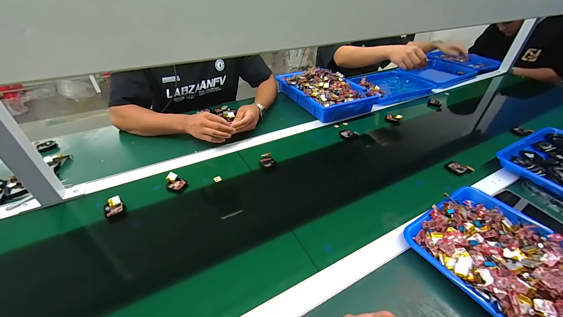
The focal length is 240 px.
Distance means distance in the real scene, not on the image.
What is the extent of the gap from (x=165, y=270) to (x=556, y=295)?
926 mm

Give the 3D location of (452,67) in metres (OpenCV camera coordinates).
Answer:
(0.882, -0.472, 1.245)

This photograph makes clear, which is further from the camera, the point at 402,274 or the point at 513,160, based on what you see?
the point at 513,160

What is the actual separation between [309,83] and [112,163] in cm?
69.5

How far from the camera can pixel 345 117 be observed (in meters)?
0.831

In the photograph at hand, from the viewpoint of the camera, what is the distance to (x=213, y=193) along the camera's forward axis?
1031 mm

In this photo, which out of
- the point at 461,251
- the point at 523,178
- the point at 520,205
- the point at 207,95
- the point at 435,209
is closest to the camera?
the point at 461,251

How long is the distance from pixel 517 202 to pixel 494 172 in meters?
0.108

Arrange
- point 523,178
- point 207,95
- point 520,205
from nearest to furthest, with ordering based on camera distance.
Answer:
point 520,205, point 523,178, point 207,95

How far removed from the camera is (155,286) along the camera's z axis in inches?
30.84

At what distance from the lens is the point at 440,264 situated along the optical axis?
392 millimetres

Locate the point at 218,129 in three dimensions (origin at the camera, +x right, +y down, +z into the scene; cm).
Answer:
(-17.3, -7.9, 65.5)

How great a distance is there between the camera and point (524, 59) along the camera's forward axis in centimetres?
144.2

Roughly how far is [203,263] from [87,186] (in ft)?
1.657

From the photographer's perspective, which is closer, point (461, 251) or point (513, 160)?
point (461, 251)

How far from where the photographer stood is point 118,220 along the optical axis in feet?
1.659

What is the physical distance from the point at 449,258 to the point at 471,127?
1.443 metres

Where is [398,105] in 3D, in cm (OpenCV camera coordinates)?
(46.6, -21.4, 95.9)

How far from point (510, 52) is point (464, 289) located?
1398 millimetres

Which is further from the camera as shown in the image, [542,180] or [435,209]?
[542,180]

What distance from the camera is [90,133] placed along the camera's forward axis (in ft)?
2.486

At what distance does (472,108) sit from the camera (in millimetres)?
1458

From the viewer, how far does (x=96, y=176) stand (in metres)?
0.654
